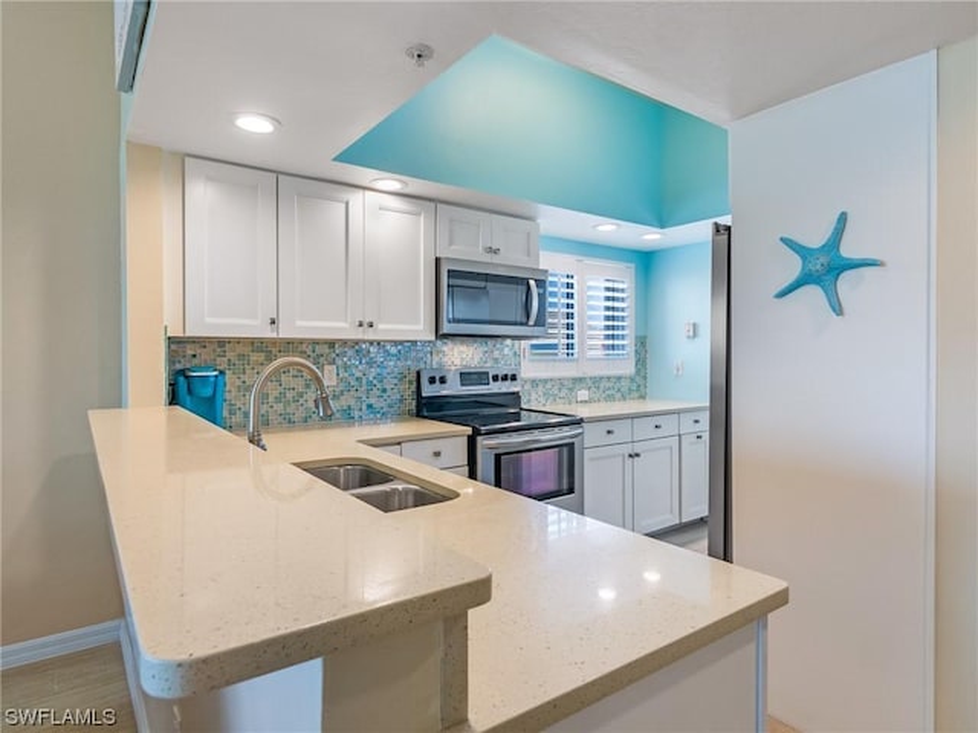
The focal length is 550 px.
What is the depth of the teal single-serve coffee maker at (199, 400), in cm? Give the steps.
Endpoints: (210, 366), (210, 423)
Actual size ≈ 25.8 cm
Size in pixels = 423 - 366 = 57 px
Distance = focal length * actual size / size in pixels = 550 * 25.8 / 57 = 248.9 cm
